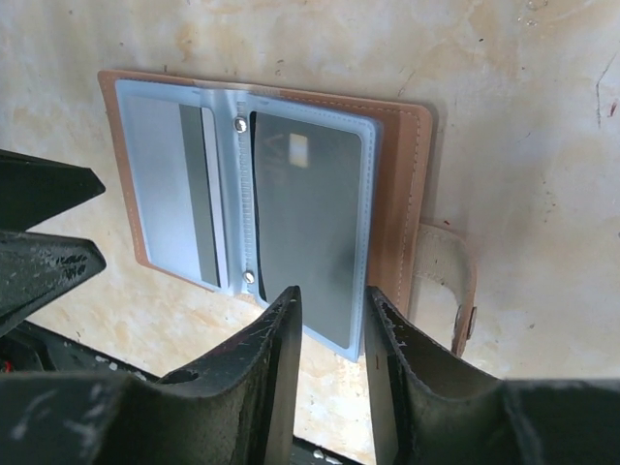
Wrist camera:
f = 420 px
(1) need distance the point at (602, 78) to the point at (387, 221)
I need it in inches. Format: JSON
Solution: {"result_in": 3}
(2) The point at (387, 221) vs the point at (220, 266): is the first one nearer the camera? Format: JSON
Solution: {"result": true}
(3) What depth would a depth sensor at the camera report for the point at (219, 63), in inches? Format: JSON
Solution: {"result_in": 7}
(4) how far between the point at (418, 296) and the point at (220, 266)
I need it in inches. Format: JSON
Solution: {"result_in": 4}
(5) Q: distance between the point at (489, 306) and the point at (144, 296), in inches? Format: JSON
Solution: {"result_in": 8}
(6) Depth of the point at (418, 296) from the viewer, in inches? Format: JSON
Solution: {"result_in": 6}
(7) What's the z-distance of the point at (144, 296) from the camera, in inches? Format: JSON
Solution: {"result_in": 11}
